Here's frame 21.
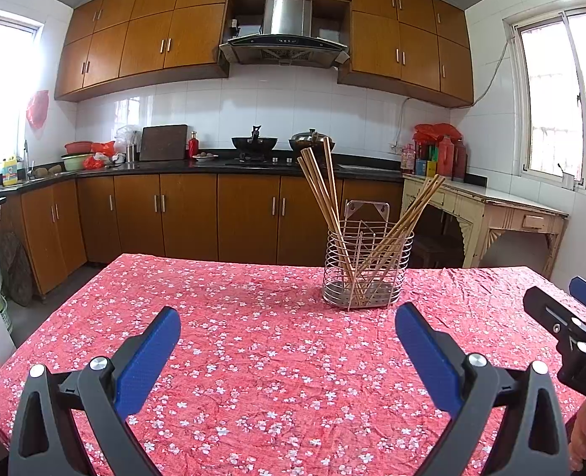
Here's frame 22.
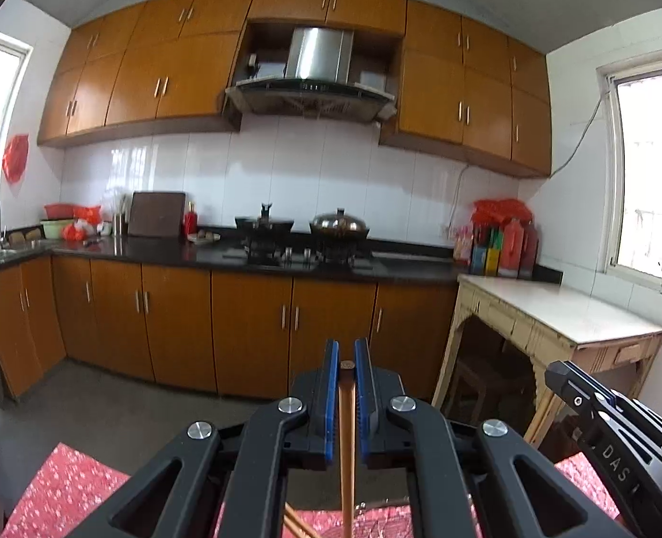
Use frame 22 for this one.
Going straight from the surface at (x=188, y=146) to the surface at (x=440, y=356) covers 76.5 inches.
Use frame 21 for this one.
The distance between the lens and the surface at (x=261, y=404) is 9.0 inches.
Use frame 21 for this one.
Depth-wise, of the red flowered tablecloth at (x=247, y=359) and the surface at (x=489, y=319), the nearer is the red flowered tablecloth at (x=247, y=359).
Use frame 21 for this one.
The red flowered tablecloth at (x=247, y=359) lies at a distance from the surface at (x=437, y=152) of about 81.5 inches.
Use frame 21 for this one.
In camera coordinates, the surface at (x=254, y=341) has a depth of 12.8 inches.
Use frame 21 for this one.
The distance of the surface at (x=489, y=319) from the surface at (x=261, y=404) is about 16.8 inches.
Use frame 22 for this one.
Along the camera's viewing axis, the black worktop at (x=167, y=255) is 50.3 inches out.
